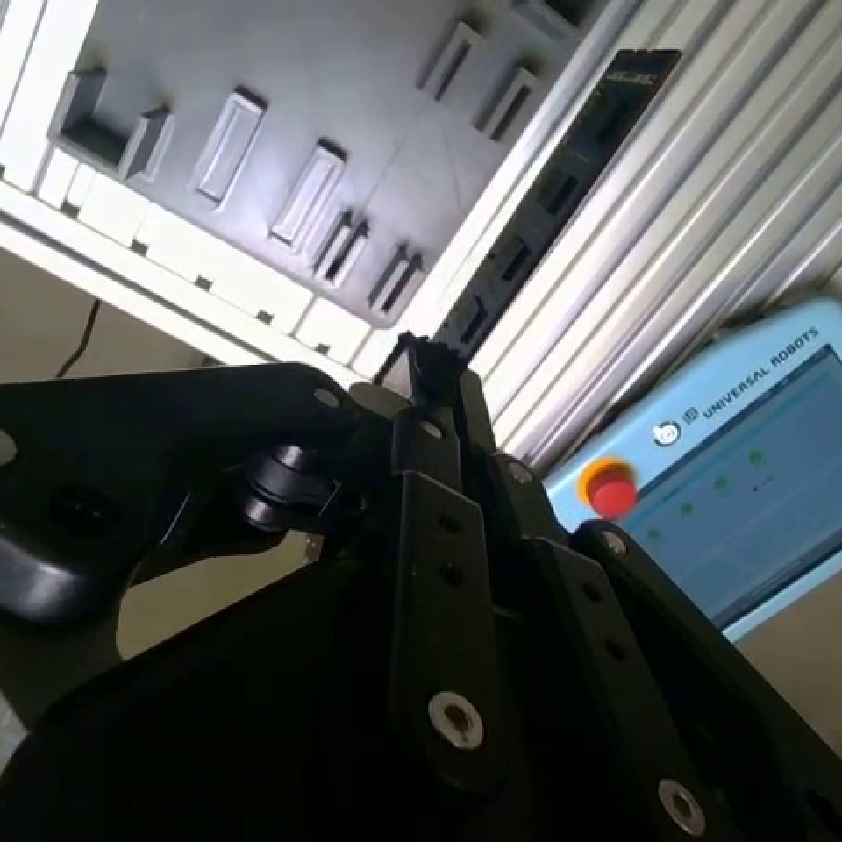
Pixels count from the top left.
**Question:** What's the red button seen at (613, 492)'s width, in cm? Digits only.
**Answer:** 2.7

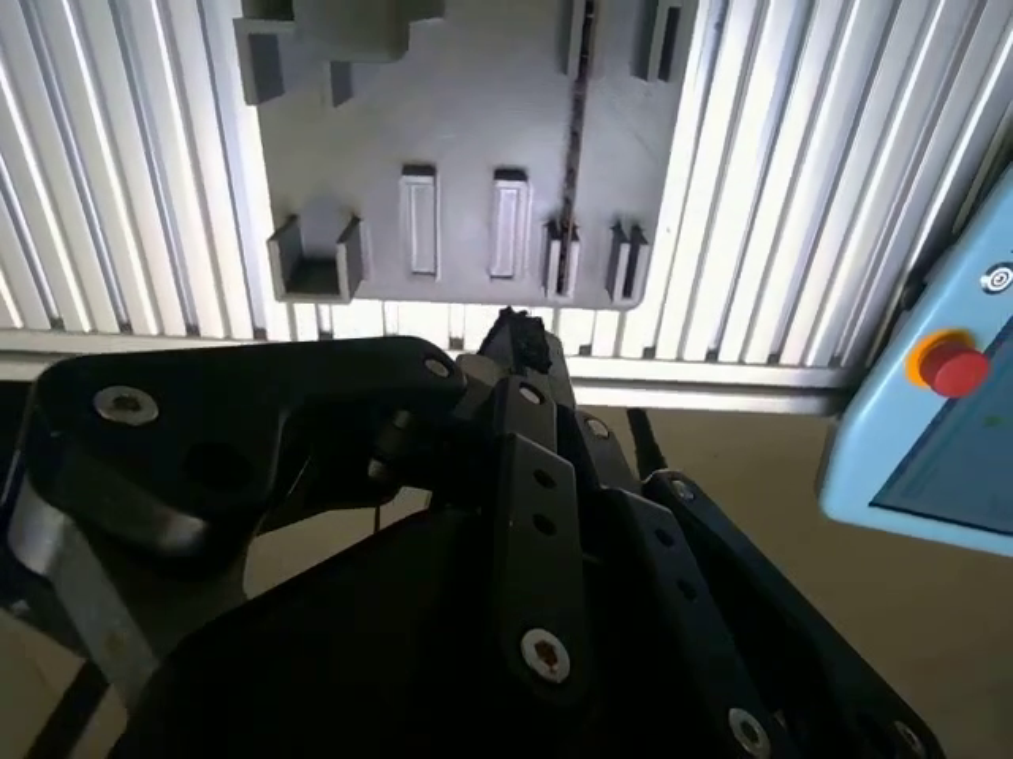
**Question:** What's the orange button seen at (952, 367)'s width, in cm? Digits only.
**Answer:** 3.1

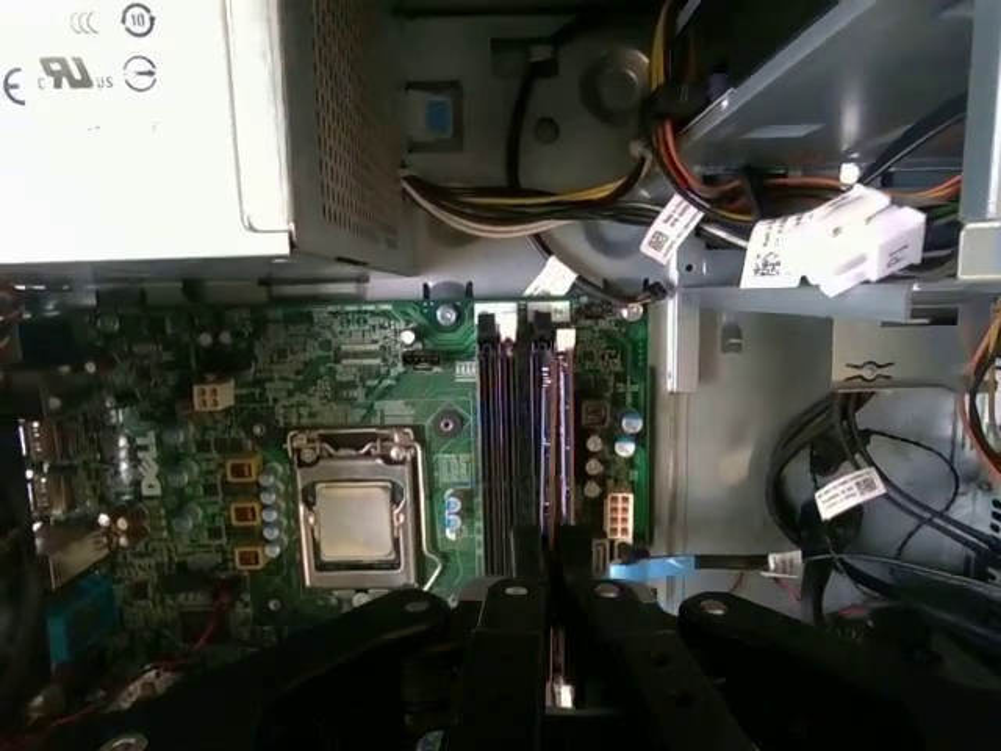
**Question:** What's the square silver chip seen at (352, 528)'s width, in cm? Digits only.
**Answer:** 3.1

